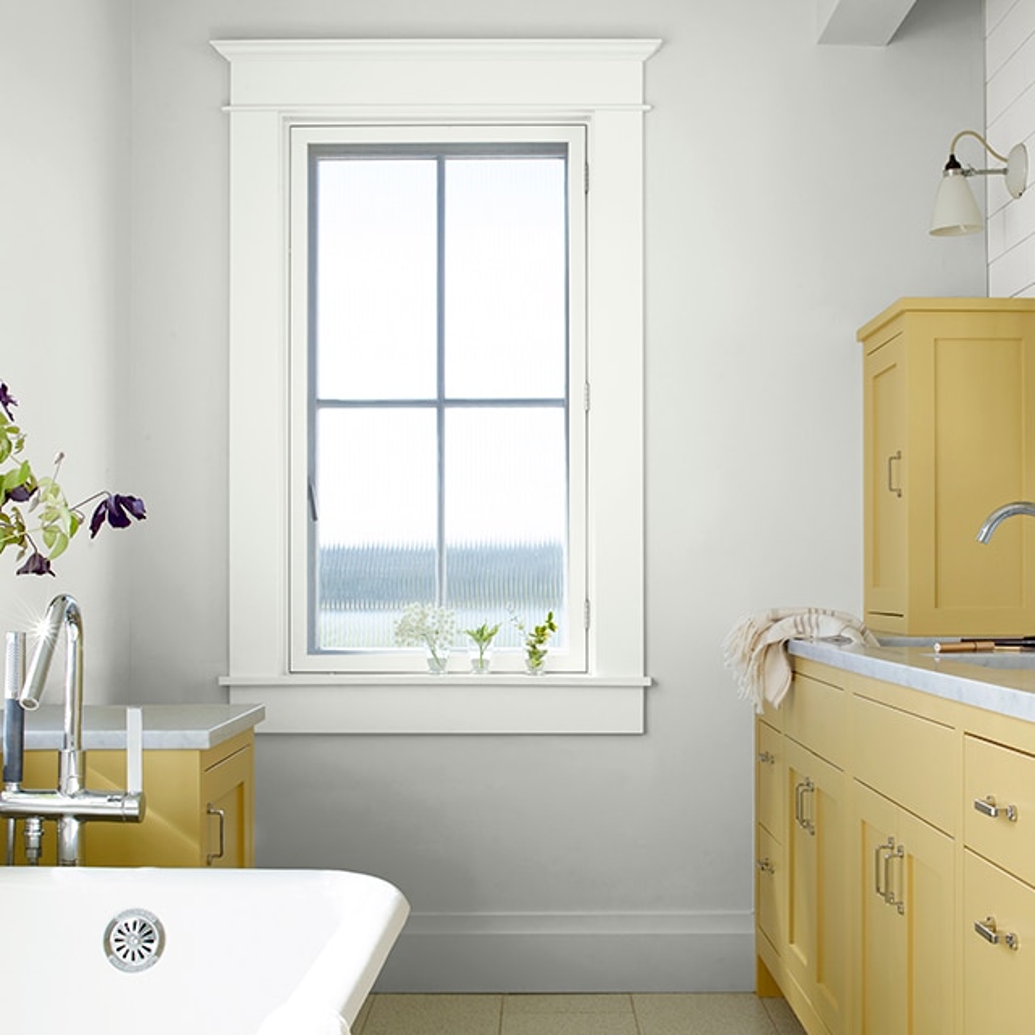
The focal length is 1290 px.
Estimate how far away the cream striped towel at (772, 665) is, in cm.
305.3
